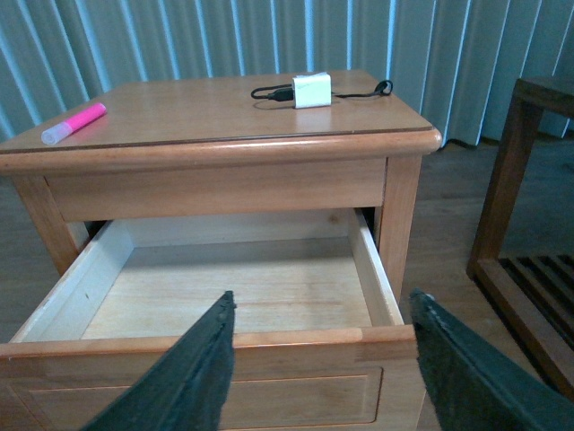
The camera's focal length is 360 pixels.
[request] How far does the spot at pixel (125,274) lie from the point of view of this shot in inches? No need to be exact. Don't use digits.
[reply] twenty inches
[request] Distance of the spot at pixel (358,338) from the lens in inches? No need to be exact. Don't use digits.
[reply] ten inches
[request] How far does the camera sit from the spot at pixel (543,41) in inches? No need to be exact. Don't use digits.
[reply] fifty-one inches
